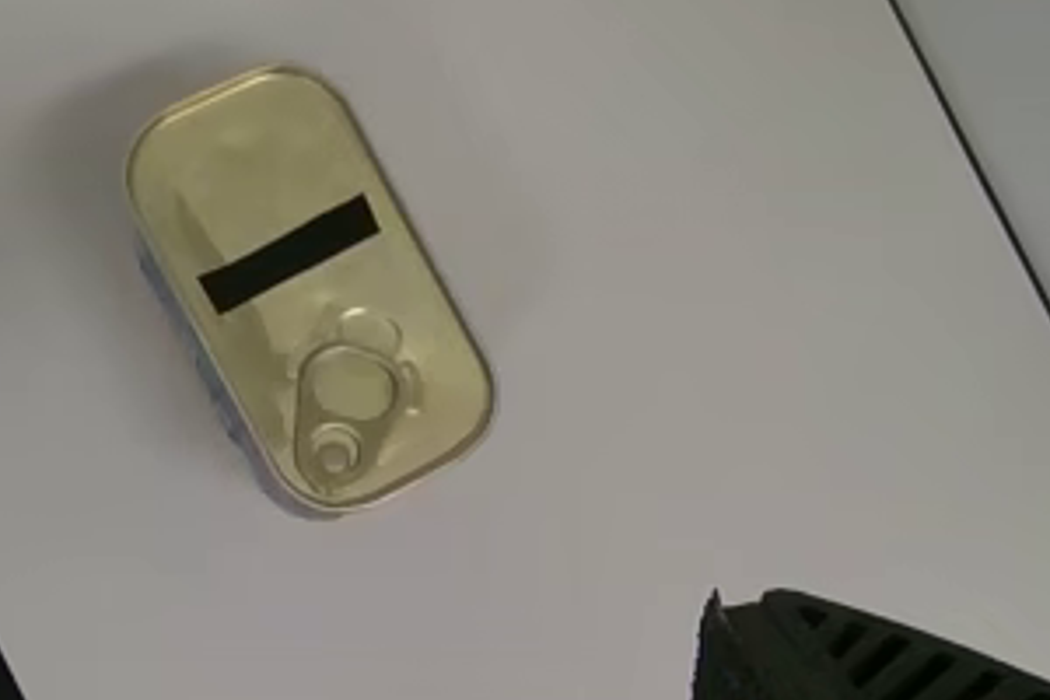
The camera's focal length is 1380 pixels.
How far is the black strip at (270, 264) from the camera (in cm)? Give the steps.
True size ≈ 4.3 cm
Opposite edges: (208, 297), (373, 212)
Size in the image = √((373 − 208)² + (297 − 212)²) = 186 px
Distance from the camera = focal length × true size / size in the image = 1380 × 4.3 / 186 = 31.9 cm
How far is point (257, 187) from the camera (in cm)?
31.1
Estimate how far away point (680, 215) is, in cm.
37.6
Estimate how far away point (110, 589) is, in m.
0.34
